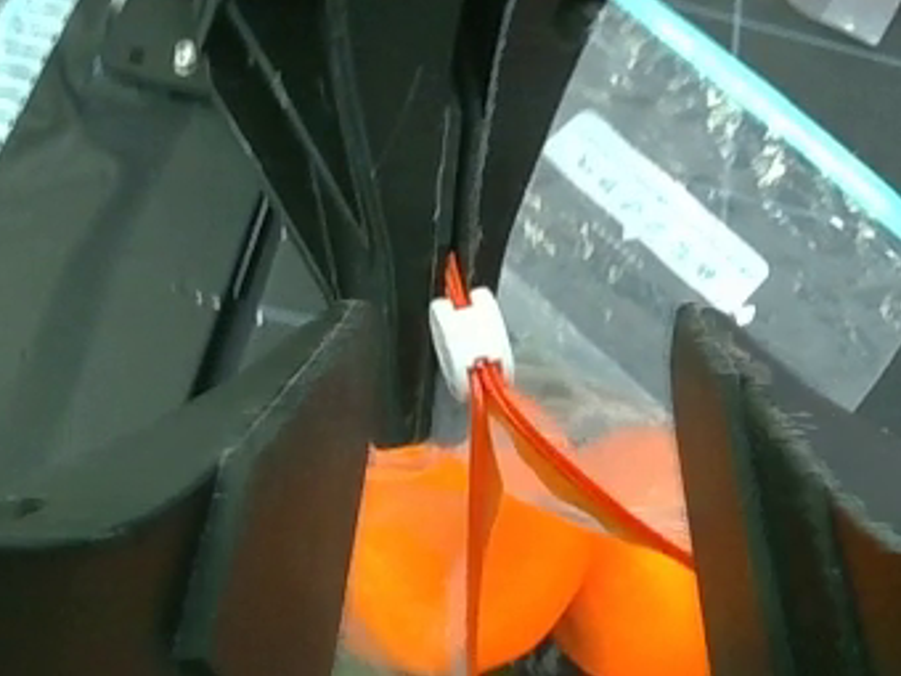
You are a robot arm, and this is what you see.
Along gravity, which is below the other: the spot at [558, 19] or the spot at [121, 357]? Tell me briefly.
Of the spot at [558, 19] and the spot at [121, 357], the spot at [121, 357] is lower.

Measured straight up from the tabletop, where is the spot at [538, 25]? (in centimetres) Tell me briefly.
Relative to the tabletop, the height of the spot at [538, 25] is 25.9 centimeters.

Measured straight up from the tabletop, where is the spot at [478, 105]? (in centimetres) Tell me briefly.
The spot at [478, 105] is 24.8 centimeters above the tabletop.

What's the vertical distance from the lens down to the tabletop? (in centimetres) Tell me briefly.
The camera is 37.0 centimeters above the tabletop.

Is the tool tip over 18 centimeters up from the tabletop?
yes

